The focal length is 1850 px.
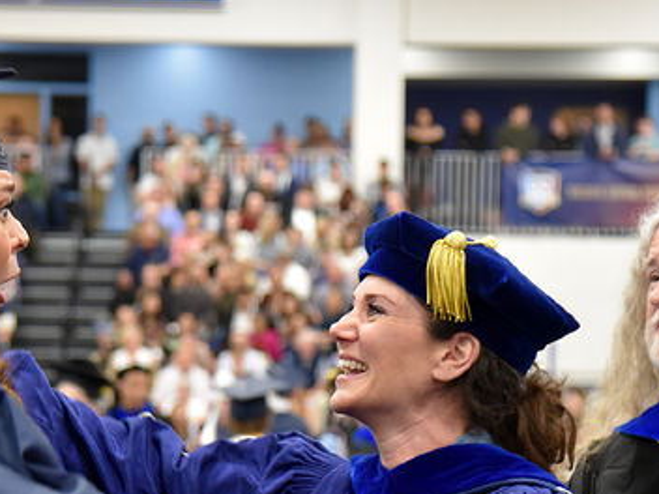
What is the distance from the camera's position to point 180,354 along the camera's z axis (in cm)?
1646

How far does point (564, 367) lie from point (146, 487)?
1861 centimetres

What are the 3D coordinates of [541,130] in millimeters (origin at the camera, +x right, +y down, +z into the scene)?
(3249, -1783, 28711)

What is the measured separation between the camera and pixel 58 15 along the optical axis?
926 inches

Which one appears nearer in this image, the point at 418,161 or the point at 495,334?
the point at 495,334

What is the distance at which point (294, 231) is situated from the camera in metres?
20.4

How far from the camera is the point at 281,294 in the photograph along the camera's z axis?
59.5 feet

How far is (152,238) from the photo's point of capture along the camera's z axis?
67.4ft

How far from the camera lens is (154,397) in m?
16.1

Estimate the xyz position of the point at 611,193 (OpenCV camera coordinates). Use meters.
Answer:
(3.32, -0.62, 22.13)

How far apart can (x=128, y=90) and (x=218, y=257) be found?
11.1 metres

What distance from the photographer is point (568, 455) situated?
334cm

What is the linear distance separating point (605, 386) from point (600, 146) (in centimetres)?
1899

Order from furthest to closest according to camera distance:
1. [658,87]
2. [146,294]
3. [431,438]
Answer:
[658,87], [146,294], [431,438]

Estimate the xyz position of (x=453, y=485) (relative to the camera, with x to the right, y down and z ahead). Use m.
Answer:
(0.21, 0.40, 3.12)

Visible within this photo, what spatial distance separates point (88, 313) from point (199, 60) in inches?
383

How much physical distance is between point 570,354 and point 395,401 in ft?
61.3

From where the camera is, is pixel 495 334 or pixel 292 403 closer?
pixel 495 334

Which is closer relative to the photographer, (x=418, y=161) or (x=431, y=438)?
(x=431, y=438)

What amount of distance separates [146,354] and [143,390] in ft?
17.9

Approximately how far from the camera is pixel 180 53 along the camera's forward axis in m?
30.6

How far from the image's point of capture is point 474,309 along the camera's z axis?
327 cm

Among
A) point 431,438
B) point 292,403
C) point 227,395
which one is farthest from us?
point 292,403
